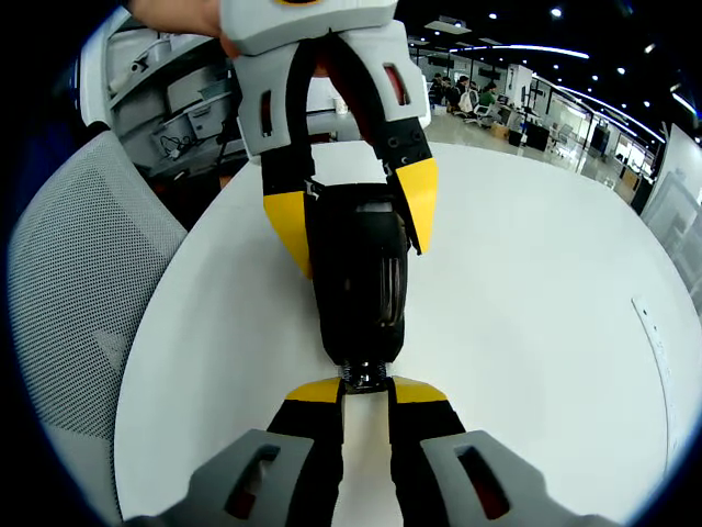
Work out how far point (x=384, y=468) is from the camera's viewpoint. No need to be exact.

9 cm.

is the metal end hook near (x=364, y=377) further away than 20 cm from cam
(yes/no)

No.

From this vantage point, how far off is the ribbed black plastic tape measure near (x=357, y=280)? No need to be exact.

10 cm.

